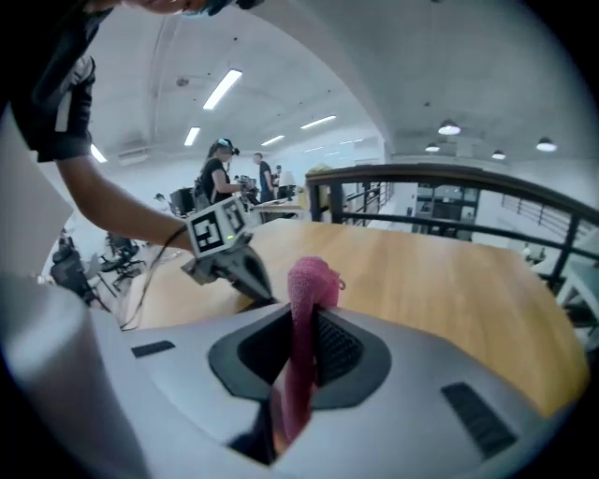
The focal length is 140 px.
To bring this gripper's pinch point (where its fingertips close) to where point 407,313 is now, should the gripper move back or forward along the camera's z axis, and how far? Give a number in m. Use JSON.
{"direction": "forward", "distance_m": 0.075}

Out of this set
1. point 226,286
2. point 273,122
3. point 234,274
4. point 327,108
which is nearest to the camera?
point 234,274

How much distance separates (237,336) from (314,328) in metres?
0.055

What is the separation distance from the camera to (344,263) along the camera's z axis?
34.7 centimetres

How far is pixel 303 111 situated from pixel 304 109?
0.112m

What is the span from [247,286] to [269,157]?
6542 millimetres

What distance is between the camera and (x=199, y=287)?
0.295 meters

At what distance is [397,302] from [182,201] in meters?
3.020

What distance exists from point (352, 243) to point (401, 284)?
0.715 feet

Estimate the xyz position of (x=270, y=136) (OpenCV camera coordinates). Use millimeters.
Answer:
(-1301, -3961, 4822)

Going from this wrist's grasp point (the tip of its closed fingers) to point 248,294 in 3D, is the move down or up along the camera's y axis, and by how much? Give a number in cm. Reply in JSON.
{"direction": "down", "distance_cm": 5.0}

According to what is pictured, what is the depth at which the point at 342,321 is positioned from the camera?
0.076 m

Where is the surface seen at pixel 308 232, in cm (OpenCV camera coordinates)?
(1.9, -1.5, 59.3)

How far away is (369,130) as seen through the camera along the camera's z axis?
3568mm

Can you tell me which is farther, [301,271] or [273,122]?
[273,122]

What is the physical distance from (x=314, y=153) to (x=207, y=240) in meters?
5.486

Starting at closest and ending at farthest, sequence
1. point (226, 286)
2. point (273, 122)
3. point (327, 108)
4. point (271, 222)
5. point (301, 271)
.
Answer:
point (301, 271), point (226, 286), point (271, 222), point (327, 108), point (273, 122)

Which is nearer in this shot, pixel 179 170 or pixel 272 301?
pixel 272 301

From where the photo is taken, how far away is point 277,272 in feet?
1.124

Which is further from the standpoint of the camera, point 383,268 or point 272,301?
point 383,268

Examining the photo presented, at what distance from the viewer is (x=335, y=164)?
456.6cm

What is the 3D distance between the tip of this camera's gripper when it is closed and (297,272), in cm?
2.5

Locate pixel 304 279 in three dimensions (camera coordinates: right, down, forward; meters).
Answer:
(0.001, 0.032, 0.103)

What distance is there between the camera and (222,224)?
182 millimetres

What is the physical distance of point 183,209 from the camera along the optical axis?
2021mm

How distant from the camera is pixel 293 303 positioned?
96mm

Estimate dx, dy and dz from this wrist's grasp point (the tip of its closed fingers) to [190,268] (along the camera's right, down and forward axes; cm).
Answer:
(-20.1, 0.6, 10.8)
